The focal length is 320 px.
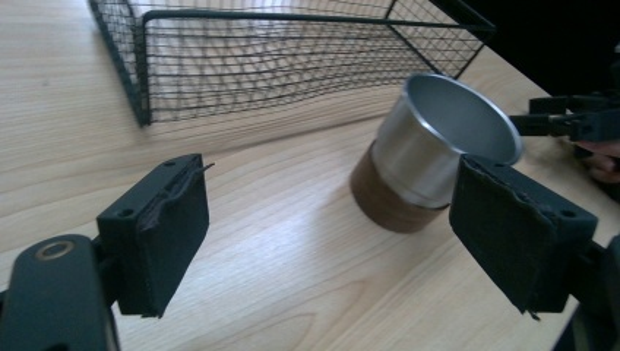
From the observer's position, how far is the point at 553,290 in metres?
0.071

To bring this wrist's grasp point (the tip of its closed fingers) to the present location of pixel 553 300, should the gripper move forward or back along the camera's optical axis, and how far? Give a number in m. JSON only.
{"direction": "back", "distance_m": 0.042}

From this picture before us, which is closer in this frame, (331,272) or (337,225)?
(331,272)

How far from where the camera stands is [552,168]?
358 mm

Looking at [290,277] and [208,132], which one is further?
[208,132]

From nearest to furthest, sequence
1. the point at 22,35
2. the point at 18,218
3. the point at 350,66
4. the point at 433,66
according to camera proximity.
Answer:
the point at 18,218 < the point at 22,35 < the point at 350,66 < the point at 433,66

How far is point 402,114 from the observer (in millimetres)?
176

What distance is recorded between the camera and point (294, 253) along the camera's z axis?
19.0 centimetres

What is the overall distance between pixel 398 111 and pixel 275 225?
10.0 cm

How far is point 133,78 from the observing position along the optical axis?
22.5cm

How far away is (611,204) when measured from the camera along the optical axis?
1.153 feet

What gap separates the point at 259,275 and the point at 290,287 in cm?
1.8

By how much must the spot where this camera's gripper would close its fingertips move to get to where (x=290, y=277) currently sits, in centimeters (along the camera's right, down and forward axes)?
(-2.1, 5.0, 6.7)

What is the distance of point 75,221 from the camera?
0.161 m

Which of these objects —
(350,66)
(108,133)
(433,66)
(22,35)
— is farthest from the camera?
(433,66)

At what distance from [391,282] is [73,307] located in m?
0.178

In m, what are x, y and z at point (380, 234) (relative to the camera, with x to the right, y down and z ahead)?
(0.049, 0.041, 0.220)

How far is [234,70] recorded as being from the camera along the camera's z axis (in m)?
0.277

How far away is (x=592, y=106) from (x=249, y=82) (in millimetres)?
384

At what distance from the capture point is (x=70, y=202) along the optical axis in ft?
0.545

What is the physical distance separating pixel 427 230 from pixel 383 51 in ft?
0.845

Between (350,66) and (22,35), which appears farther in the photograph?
(350,66)

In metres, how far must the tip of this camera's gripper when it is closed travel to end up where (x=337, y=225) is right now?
0.103

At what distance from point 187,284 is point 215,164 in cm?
8.1

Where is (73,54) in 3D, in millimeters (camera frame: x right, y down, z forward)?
(-173, -88, 230)

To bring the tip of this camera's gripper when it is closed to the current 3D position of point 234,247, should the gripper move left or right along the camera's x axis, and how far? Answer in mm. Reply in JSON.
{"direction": "left", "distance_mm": 52}

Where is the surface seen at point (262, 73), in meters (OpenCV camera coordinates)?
(-0.043, -0.092, 0.287)
